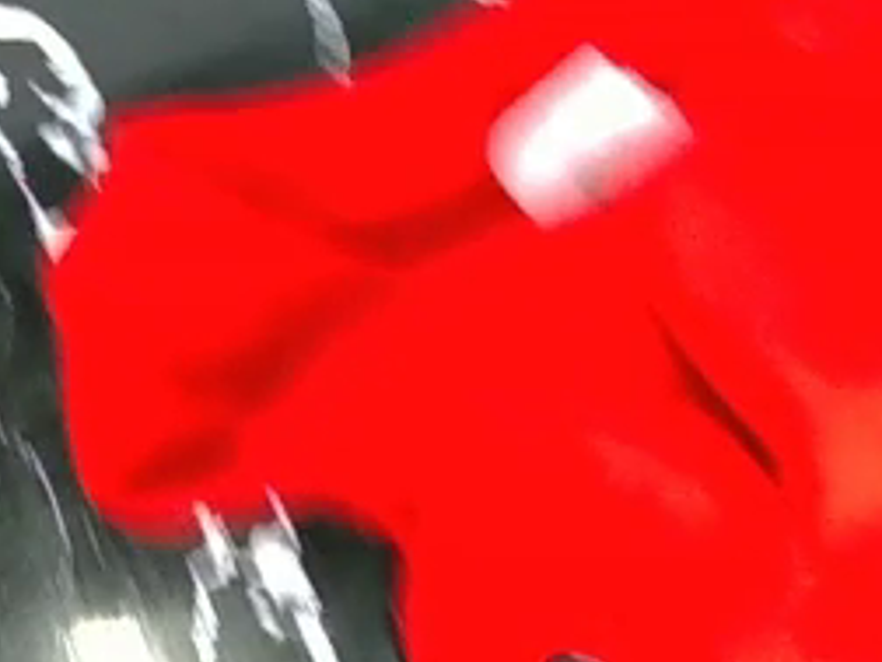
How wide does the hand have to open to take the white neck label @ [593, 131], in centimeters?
2.6 cm
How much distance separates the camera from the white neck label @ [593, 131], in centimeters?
21.3 cm
